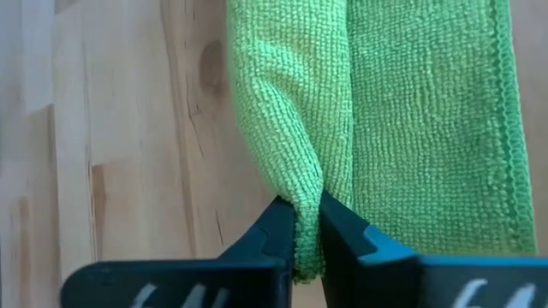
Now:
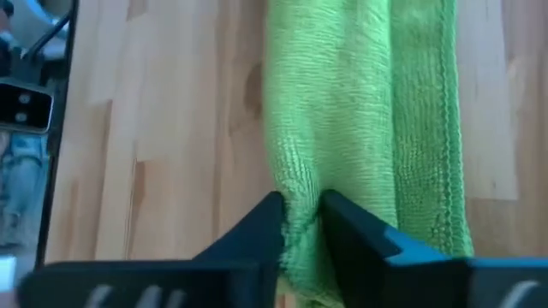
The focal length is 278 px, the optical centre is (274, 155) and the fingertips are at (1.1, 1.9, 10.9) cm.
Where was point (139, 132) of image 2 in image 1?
[90, 133]
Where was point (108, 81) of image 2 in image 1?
[44, 83]
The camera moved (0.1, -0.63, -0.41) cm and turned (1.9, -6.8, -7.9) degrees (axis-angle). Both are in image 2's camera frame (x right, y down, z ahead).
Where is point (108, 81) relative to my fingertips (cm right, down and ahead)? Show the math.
In image 1: (44, 83)
Lens distortion: small
Corrected for the turn = (44, 83) rotated by (-1.9, 6.8, 7.9) degrees = (106, 72)
Parallax in y = 72 - 81 = -9 px, too small to triangulate
Depth by eye ≈ 24.6 cm
Right of the camera = (x - centre x) · depth / focal length = (108 - 274) · 24.6 / 278 = -14.7 cm
Down from the camera = (y - centre y) · depth / focal length = (81 - 155) · 24.6 / 278 = -6.5 cm
Offset = (right, down, depth) - fingertips = (-14.7, -6.5, 24.6) - (1.1, 1.9, 10.9) = (-15.8, -8.4, 13.7) cm
Between the fingers? no
